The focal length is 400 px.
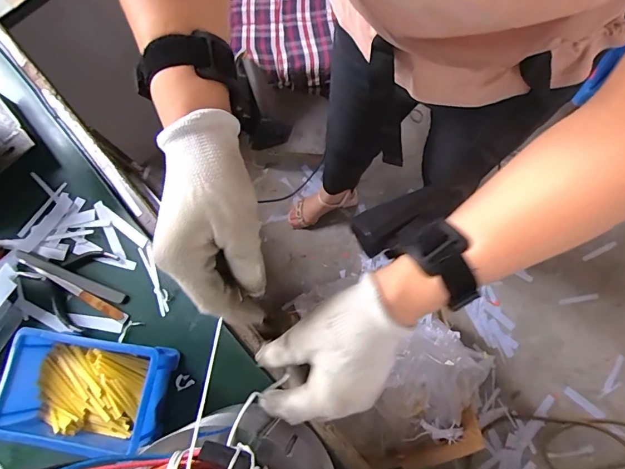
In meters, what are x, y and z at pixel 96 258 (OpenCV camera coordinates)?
(-0.243, 0.027, 0.457)

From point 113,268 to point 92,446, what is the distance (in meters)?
0.178

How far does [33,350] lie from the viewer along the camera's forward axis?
40.0 cm

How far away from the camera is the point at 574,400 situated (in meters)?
1.052

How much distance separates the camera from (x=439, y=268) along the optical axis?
244 millimetres

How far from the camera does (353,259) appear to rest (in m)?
1.224

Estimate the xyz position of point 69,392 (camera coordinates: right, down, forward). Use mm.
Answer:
(-233, 152, 391)

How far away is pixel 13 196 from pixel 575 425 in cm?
134.0

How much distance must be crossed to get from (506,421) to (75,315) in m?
1.074

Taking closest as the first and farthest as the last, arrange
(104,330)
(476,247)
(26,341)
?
(476,247) < (26,341) < (104,330)

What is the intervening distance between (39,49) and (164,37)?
880 mm

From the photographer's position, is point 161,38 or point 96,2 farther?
point 96,2

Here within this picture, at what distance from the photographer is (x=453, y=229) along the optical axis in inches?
9.83

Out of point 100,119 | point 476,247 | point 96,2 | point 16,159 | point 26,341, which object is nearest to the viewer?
point 476,247

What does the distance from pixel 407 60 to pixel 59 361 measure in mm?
466

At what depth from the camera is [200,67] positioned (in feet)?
0.807

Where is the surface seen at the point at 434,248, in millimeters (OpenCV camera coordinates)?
(77, 9, 246)

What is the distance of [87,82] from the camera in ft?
3.628

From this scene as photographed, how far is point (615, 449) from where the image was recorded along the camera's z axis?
1.022 meters

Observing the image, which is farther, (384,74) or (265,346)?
(384,74)

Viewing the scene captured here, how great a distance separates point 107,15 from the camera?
42.59 inches

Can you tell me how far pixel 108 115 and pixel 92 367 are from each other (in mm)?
1068

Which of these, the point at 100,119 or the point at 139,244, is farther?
the point at 100,119
